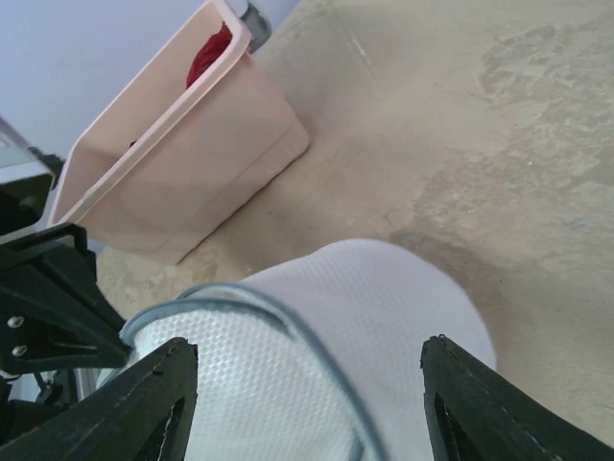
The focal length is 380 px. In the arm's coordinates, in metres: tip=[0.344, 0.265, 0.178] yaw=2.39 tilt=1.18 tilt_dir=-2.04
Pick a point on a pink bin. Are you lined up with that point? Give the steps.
Pink bin: pixel (218, 138)
Where the gripper would land if lowered vertically: (476, 439)
Gap right in the image ≈ -0.160 m
Gap up in the image ≈ 0.262 m
Image right, in the arm's axes = (cos(yaw), sin(yaw)) = (cos(2.39), sin(2.39)) = (-0.731, 0.683)
Image up, in the arm's axes = (-sin(yaw), cos(yaw)) = (-0.683, -0.731)
Move = gap right * image right + gap up * image up = -0.160 * (-0.731, 0.683) + 0.262 * (-0.683, -0.731) = (-0.062, -0.301) m
Target = tip + move = (0.344, 0.265) + (-0.062, -0.301) = (0.282, -0.036) m
Length of the move = sqrt((-0.062)^2 + (-0.301)^2) = 0.307 m
Lined up (within 0.02 m)? 0.307 >= 0.02, so no
